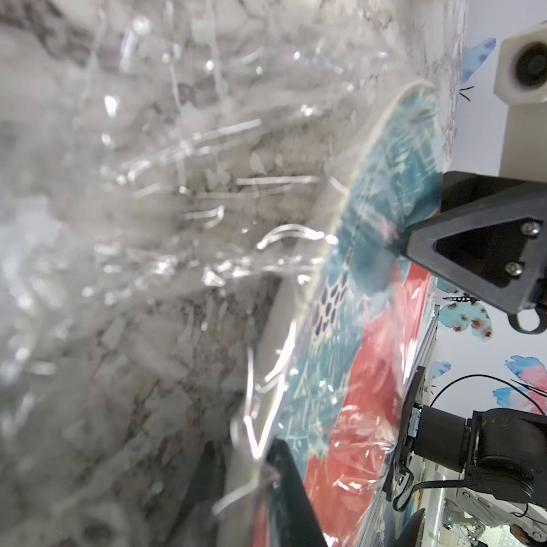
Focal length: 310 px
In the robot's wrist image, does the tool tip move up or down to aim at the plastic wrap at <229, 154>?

up

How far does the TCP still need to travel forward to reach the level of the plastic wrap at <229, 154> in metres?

0.034

